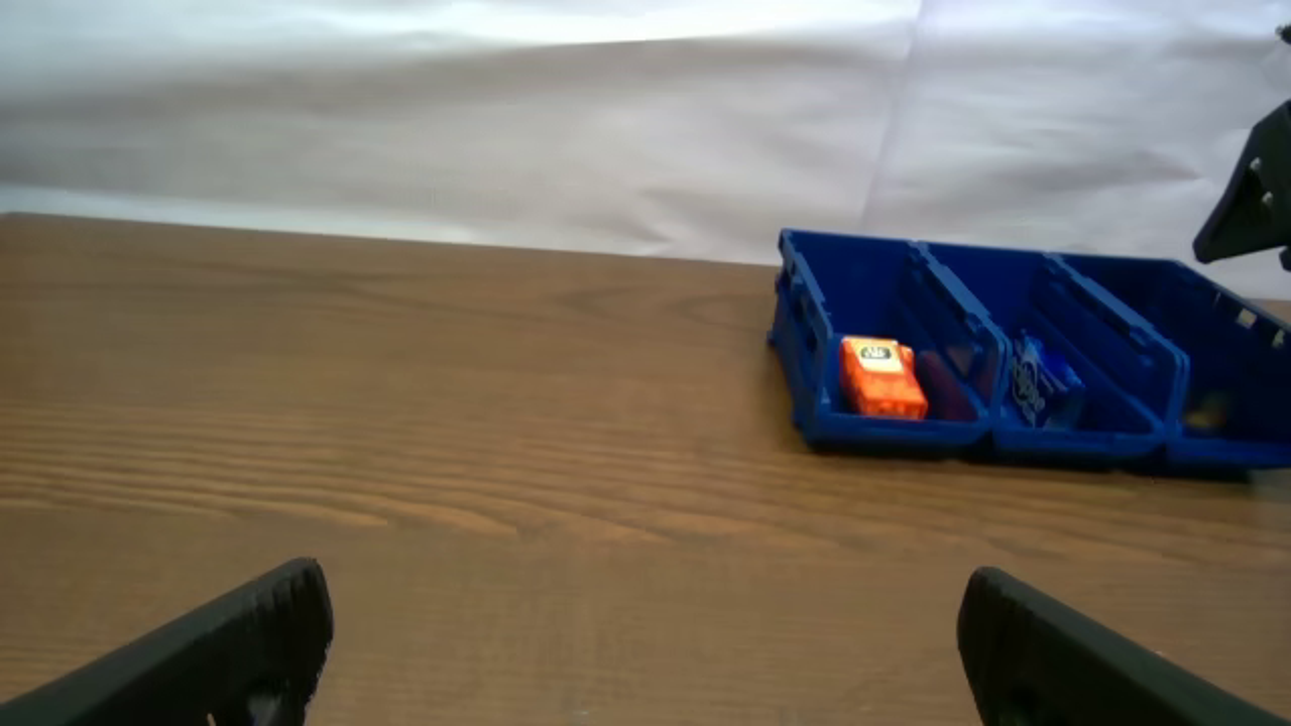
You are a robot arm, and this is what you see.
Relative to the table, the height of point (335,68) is 14 centimetres.
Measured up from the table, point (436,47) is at 17 centimetres.
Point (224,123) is 9 centimetres above the table.
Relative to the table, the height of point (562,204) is 4 centimetres.
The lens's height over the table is 24 centimetres.
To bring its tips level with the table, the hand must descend 16 centimetres.
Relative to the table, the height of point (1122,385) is 5 centimetres.
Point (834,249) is 7 centimetres above the table.
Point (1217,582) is 0 centimetres above the table.
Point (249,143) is 8 centimetres above the table.
